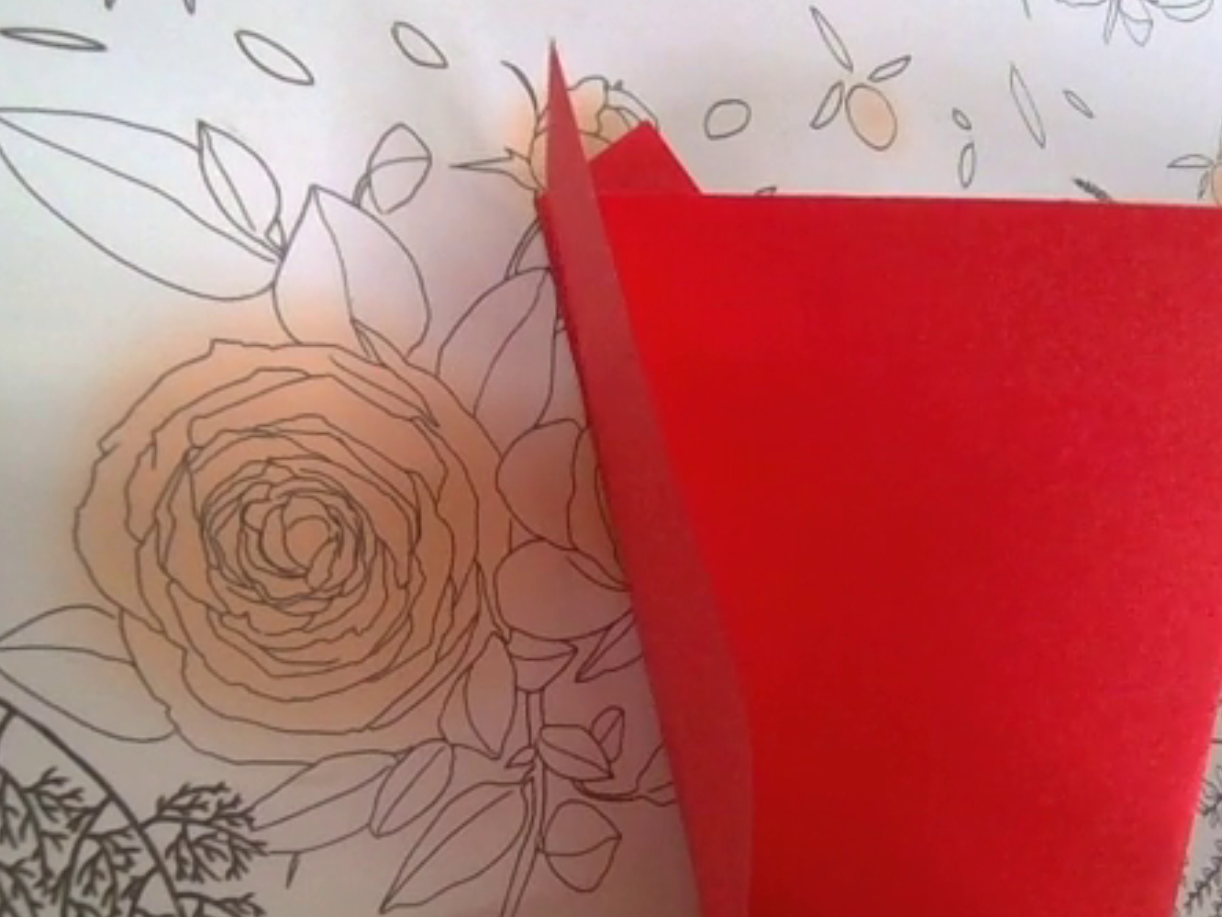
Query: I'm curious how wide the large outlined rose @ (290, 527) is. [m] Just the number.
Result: 0.039
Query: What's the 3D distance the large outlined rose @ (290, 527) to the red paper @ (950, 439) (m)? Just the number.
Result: 0.064
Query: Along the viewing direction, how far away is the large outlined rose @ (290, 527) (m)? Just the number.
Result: 0.102
